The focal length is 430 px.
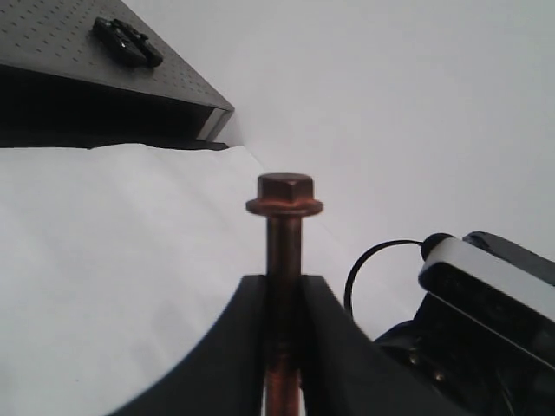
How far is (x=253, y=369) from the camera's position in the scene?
3.08 inches

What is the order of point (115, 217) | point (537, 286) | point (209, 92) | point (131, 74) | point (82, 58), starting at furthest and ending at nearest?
1. point (209, 92)
2. point (131, 74)
3. point (82, 58)
4. point (115, 217)
5. point (537, 286)

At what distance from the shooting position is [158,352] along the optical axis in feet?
1.119

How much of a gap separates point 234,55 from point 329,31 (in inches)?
7.76

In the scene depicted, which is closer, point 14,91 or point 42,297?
point 42,297

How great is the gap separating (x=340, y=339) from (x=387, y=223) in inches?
26.61

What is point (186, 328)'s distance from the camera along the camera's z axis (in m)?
0.379

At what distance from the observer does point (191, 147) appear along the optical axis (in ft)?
2.407

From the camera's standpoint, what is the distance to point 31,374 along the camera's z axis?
266 millimetres

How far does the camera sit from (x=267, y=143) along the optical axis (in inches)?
32.51

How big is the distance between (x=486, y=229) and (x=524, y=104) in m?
0.191

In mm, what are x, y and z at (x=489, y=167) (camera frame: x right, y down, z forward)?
(319, -33, 652)

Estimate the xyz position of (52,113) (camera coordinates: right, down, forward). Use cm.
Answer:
(-26.1, -8.9, 50.0)

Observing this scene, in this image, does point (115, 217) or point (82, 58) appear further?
point (82, 58)

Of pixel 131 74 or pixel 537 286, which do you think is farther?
pixel 131 74

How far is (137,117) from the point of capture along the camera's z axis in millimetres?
622

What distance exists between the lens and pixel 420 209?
706 mm

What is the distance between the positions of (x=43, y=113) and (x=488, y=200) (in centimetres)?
61.8

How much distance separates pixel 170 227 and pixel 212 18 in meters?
0.518

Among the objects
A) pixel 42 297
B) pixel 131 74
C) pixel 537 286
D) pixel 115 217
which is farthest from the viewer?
pixel 131 74

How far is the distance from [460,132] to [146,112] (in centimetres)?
47.6

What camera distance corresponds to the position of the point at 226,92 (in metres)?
0.852

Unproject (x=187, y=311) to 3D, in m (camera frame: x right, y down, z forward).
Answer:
(-0.084, 0.113, 0.398)
